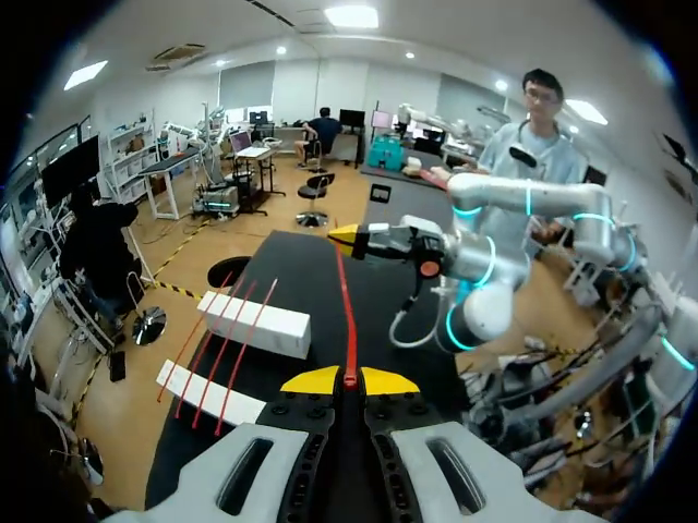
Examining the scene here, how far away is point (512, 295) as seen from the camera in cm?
36.3

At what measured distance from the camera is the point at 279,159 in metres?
4.426

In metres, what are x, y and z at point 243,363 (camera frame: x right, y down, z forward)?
(-0.272, 0.231, 0.489)

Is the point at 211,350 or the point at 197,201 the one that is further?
the point at 197,201

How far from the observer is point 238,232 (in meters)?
2.220

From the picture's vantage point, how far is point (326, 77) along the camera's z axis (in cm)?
353.4

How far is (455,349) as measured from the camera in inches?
16.41

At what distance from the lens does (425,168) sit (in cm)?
199.6

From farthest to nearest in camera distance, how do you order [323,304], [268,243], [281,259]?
[268,243], [281,259], [323,304]

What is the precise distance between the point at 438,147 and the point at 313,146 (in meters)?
2.135

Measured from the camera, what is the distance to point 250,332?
0.471 meters

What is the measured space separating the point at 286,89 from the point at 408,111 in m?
3.860

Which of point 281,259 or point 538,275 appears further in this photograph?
point 538,275

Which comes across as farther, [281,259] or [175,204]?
[175,204]

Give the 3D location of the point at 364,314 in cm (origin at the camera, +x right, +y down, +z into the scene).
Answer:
(3.0, 12.9, 66.0)

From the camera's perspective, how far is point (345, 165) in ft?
14.398

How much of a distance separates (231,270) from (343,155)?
428.3 cm

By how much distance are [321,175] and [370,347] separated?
182.0 centimetres

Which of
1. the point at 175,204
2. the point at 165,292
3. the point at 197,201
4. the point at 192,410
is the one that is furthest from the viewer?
the point at 197,201

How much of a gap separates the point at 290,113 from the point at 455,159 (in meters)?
3.625

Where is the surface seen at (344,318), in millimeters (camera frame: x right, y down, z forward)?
(-29, 138, 639)

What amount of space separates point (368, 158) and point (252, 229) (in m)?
1.400

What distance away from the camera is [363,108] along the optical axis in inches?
154.88
